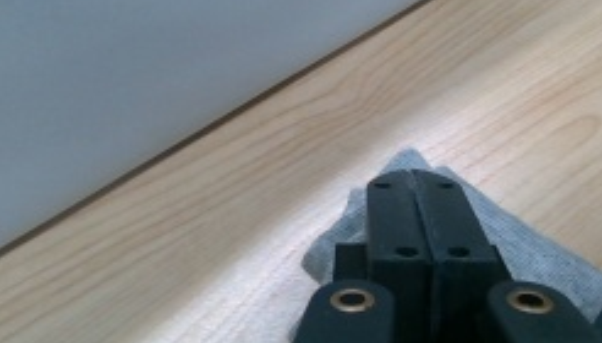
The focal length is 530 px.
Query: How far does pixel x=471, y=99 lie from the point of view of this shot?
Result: 6.9 in
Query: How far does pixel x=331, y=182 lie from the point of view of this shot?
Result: 6.1 in
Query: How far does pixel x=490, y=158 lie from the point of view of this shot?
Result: 6.2 in
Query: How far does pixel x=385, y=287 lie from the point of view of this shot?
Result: 3.0 in
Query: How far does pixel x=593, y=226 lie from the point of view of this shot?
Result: 5.5 in
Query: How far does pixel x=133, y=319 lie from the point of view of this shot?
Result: 5.2 in
